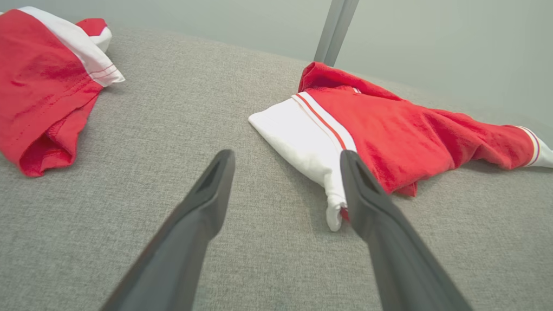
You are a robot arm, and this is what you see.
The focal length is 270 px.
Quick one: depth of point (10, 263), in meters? about 0.139 m
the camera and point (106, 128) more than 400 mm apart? no
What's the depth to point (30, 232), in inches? about 5.9 in
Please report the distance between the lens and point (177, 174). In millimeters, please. about 201 mm
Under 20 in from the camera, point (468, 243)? yes
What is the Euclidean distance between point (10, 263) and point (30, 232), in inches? about 0.7 in
